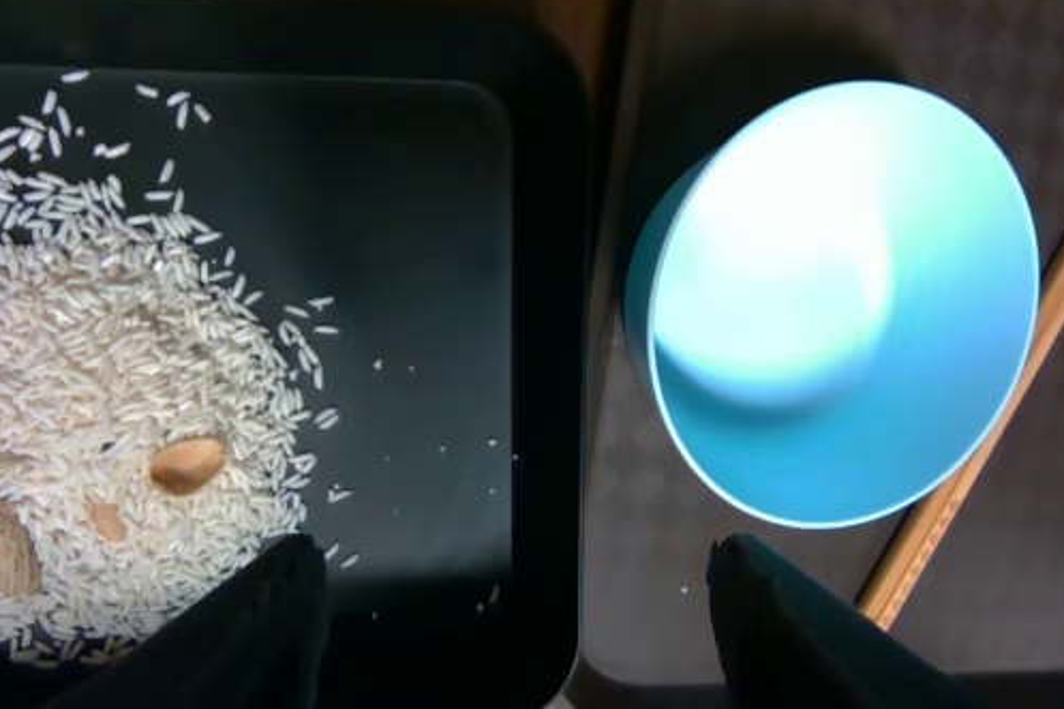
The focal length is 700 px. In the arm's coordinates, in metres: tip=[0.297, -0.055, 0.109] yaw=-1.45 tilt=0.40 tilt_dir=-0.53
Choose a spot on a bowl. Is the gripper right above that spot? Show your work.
Bowl: at (831, 292)
Spot straight below the gripper: (414, 383)
Offset right in the image ≈ 0.138 m
Offset up in the image ≈ 0.026 m
Image right, in the arm's axes = (cos(yaw), sin(yaw)) = (cos(-1.45), sin(-1.45)) = (0.121, -0.993)
Image up, in the arm's axes = (-sin(yaw), cos(yaw)) = (0.993, 0.121)
Move = offset right × image right + offset up × image up = 0.138 × (0.121, -0.993) + 0.026 × (0.993, 0.121) = (0.043, -0.134) m
New position = tip + move = (0.297, -0.055) + (0.043, -0.134) = (0.340, -0.189) m
Length of the move = √(0.043² + (-0.134)²) = 0.141 m
Lined up (within 0.02 m)? 0.141 ≥ 0.02, so no
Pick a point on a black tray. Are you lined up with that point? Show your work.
Black tray: at (384, 161)
Spot straight below the gripper: (414, 383)
Offset right in the image ≈ -0.008 m
Offset up in the image ≈ 0.063 m
Image right, in the arm's axes = (cos(yaw), sin(yaw)) = (cos(-1.45), sin(-1.45)) = (0.121, -0.993)
Image up, in the arm's axes = (-sin(yaw), cos(yaw)) = (0.993, 0.121)
Move = offset right × image right + offset up × image up = -0.008 × (0.121, -0.993) + 0.063 × (0.993, 0.121) = (0.062, 0.016) m
New position = tip + move = (0.297, -0.055) + (0.062, 0.016) = (0.359, -0.039) m
Length of the move = √(0.062² + 0.016²) = 0.064 m
Lined up (within 0.02 m)? 0.064 ≥ 0.02, so no
